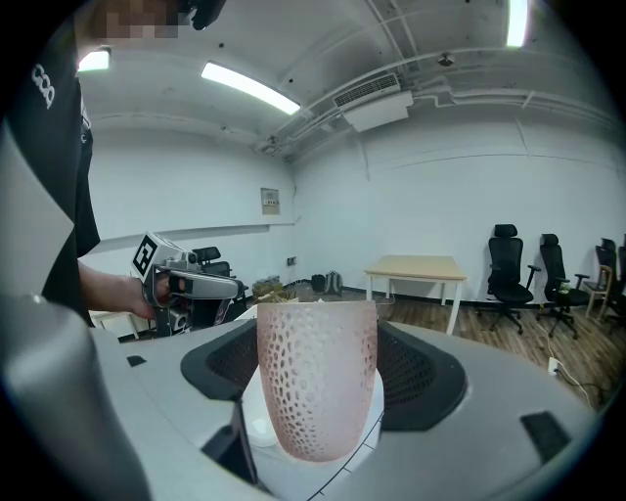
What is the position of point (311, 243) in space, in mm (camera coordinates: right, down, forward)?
(-67, -177, 3275)

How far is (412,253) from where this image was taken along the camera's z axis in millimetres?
2048

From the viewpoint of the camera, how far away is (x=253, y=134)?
2.133m

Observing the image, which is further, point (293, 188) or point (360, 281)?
point (293, 188)

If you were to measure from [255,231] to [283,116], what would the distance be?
2.144 meters

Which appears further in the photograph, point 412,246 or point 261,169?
point 261,169

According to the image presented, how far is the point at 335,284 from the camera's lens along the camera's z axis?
2.763m

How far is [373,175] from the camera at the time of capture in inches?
88.10

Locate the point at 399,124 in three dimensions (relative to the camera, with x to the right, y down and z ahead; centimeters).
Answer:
(137.4, -204.5, 176.0)

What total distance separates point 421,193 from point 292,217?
262.0cm

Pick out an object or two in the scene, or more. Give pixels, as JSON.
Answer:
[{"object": "pink perforated cup", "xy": [315, 387]}]

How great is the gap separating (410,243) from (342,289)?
1.538 meters

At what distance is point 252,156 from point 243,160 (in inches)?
10.33

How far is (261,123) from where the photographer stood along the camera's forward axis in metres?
2.031

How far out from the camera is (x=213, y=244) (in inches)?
87.51

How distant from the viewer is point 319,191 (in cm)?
296.5

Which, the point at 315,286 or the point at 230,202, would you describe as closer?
the point at 230,202

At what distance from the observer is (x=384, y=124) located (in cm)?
190.0
